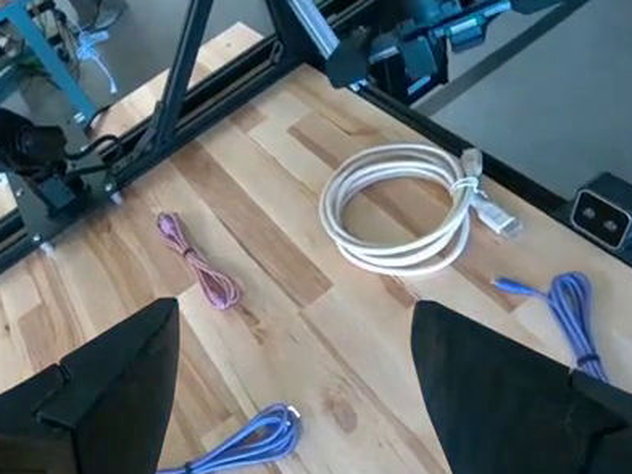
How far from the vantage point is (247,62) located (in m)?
0.73

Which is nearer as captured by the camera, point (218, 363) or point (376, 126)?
point (218, 363)

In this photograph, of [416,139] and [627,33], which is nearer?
[416,139]

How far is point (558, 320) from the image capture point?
0.42 m

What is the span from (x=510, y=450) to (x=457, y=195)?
44.3 cm

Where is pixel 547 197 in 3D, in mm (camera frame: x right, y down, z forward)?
(206, -36, 498)

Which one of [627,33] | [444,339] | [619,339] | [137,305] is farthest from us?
[627,33]

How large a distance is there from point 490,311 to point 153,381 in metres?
0.40

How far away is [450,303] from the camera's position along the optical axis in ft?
1.50

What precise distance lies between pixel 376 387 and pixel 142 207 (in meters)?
0.37

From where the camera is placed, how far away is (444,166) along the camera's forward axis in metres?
0.53

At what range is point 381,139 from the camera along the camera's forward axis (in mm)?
597

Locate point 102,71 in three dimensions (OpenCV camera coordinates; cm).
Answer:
(-101.9, -79.1, 239.2)

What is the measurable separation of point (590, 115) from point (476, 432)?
5.788ft

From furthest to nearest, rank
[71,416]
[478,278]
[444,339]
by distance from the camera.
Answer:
[478,278] > [444,339] > [71,416]

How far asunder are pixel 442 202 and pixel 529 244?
8.8 centimetres

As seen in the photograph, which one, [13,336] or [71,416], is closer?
[71,416]

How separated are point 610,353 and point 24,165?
0.58m

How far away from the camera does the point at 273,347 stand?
0.47m

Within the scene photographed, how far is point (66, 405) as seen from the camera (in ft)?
0.20

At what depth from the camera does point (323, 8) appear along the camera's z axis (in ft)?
2.46

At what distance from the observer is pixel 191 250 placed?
0.55 m

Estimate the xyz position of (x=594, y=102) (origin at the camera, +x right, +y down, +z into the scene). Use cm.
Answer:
(81.6, -39.9, 165.1)
